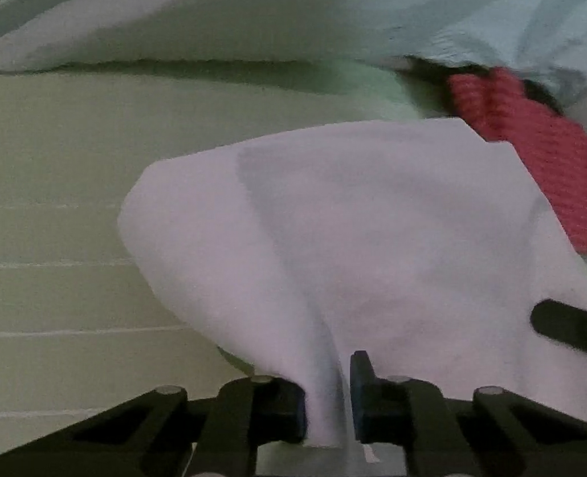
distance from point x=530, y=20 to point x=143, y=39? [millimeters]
Close to 467mm.
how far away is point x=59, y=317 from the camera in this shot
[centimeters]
23.5cm or so.
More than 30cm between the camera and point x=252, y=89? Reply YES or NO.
YES
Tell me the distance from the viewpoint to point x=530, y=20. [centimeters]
Around 44.9cm.
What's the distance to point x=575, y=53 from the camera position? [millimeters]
476mm from the camera.
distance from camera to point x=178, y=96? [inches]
15.7in.
